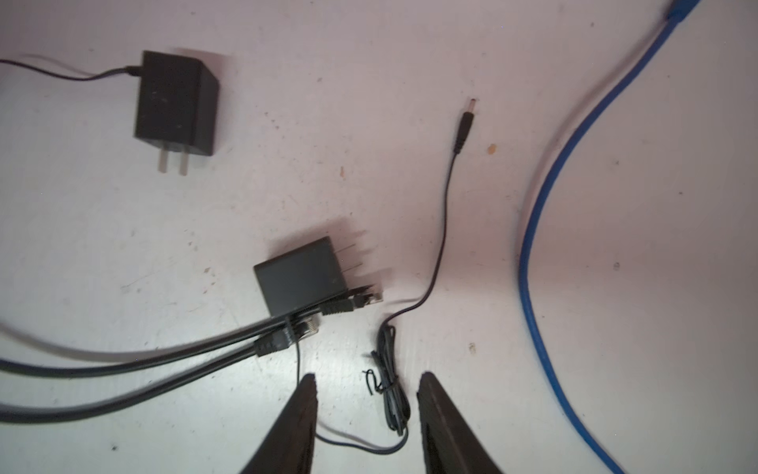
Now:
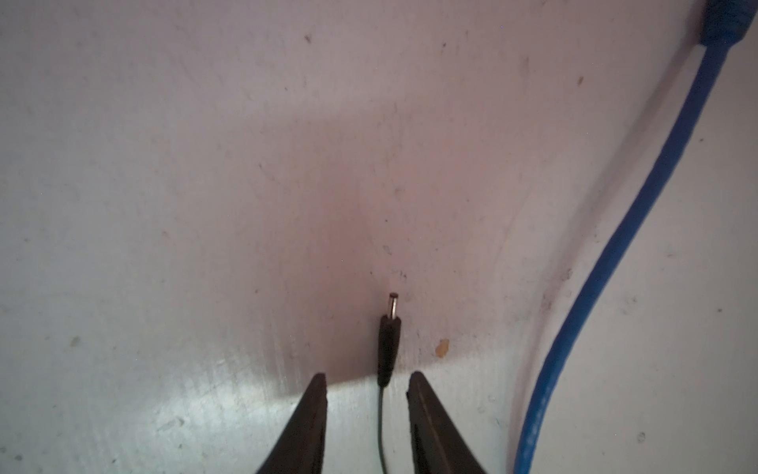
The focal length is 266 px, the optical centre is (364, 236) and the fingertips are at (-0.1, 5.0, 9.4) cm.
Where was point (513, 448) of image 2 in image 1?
[524, 233]
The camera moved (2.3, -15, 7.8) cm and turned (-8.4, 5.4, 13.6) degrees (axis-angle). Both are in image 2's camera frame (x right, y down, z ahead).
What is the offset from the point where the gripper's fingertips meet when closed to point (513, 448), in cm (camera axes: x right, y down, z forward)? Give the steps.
Match in image 1: (524, 233)
Lens distortion: small
Without the rotation = (524, 233) rotated by (8.4, -5.4, -13.6) degrees = (485, 161)
Disparity in y = 161 - 448 = -287 px
Pixels from centre = 161 - 236 = -75 px
Depth = (focal length * move down - pixels from centre * move ahead) / disparity = (266 * (-15) - (-75) * 7.8) / (-287) = (-3990 - (-585)) / (-287) = -3405 / (-287) = 11.9 cm
Right of the camera ~ 6.8 cm
Down from the camera ~ 8.9 cm
Offset = (right, down, depth) - fingertips = (6.8, 8.9, 11.9) - (-0.1, 5.0, 9.4) = (6.9, 3.9, 2.5) cm
Would the fingertips close on that exact spot? no
